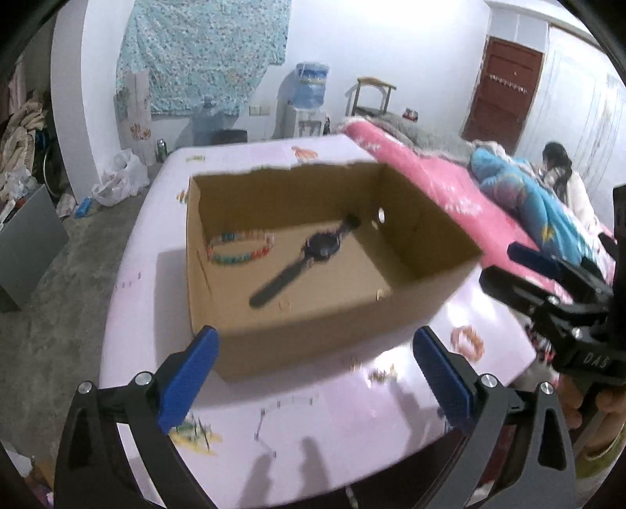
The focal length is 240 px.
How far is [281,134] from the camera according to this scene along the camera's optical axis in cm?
160.3

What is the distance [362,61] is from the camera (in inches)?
51.57

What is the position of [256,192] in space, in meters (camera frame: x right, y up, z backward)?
(-0.065, 0.082, -0.263)

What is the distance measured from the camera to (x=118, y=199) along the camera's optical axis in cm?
92.2

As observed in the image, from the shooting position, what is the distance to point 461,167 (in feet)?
1.999

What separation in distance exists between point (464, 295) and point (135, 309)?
0.398 m

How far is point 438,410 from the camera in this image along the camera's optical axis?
180 mm

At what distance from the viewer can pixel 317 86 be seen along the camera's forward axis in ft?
4.168

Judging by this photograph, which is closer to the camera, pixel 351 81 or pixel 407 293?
pixel 407 293

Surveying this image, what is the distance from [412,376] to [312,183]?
9.58 inches

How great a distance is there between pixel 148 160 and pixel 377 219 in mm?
1599

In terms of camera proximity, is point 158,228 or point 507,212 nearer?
point 158,228

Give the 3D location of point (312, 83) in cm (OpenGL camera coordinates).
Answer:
(-0.4, 116.8, -124.9)

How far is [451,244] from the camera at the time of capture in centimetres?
22.7

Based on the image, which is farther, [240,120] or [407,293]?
[240,120]

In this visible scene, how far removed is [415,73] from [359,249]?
217.3cm

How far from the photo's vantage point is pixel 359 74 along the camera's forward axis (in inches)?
54.89

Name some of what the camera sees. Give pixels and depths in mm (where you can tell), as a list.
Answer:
- pink-and-orange beaded bracelet (467, 341)
- pale pink printed tablecloth (344, 423): 171 mm
- long strap (313, 255): 283 mm
- multicoloured beaded bracelet (239, 249)
- open brown cardboard box (313, 337): 160 mm
